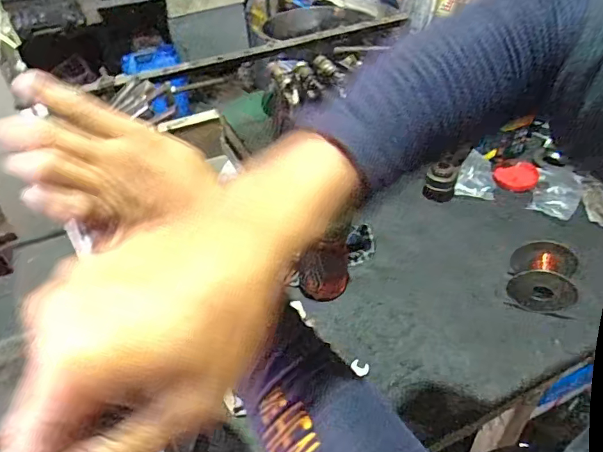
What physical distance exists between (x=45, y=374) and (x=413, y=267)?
76.1 cm

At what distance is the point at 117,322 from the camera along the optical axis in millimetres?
164

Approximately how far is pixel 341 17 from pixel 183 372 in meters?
1.17

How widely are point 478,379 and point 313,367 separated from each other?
496 mm

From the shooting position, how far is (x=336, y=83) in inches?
32.54

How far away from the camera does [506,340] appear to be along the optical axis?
756mm

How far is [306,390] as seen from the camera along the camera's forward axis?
29.0cm

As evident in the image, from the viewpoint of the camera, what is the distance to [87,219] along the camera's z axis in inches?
12.01

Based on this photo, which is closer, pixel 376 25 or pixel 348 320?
pixel 348 320

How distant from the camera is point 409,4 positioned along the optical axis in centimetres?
115.5

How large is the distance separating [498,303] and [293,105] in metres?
0.48

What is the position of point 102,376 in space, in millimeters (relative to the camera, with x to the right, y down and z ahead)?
(-66, 50, 159)

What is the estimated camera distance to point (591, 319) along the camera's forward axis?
758 mm

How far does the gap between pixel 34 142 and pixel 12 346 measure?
341mm

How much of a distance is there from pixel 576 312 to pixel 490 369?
0.613 ft

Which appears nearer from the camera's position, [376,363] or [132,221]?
[132,221]

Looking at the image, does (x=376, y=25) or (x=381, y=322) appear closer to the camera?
(x=381, y=322)

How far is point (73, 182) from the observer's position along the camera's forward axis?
11.99 inches

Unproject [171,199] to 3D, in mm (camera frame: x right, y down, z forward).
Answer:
(-88, -18, 323)

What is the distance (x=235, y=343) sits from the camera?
0.593 feet

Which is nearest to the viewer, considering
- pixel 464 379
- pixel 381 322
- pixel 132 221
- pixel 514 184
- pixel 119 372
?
pixel 119 372

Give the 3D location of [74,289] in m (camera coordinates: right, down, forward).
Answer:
(-0.081, 0.023, 0.171)

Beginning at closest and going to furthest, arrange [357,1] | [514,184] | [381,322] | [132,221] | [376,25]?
[132,221], [381,322], [376,25], [514,184], [357,1]
